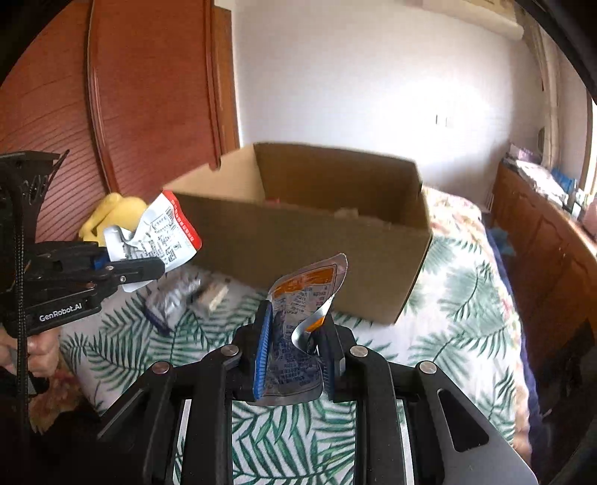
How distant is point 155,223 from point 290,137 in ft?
6.927

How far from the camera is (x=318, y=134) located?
6.199ft

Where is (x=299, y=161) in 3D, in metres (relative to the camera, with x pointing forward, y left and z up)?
(0.398, -0.012, 0.156)

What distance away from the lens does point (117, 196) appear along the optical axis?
620 mm

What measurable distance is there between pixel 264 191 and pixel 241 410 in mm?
399

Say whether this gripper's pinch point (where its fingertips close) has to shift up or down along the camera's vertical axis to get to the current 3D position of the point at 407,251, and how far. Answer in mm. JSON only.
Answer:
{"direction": "up", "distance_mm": 33}

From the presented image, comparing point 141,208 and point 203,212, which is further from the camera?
point 141,208

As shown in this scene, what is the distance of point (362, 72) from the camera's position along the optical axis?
1.395 meters

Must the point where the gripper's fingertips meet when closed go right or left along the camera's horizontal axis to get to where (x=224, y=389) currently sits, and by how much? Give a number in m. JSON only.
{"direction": "left", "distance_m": 0.022}

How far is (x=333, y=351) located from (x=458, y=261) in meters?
0.334

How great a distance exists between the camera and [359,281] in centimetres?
20.6

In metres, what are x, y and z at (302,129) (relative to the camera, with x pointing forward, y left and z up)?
(1.913, -0.092, 1.079)

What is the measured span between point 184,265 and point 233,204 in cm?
16.6

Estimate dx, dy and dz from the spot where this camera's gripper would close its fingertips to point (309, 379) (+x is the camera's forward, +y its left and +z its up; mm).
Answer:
(-43, -6, -20)

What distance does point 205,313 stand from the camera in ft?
0.813

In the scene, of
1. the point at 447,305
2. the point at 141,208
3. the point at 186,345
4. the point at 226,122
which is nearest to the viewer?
the point at 186,345

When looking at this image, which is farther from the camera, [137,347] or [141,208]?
[141,208]

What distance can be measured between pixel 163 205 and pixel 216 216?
7.0 centimetres

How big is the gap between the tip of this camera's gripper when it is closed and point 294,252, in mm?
92

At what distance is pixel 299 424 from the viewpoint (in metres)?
0.151

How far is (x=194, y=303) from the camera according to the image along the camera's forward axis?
0.252 meters

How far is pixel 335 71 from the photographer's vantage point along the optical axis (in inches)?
58.01

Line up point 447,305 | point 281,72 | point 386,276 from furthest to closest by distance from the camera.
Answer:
point 281,72 > point 447,305 > point 386,276

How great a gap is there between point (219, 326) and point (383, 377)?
209 mm

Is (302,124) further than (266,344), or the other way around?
(302,124)

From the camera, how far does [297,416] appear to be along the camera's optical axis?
0.157 metres

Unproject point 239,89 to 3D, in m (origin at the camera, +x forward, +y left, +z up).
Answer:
(1.858, 0.524, 1.571)
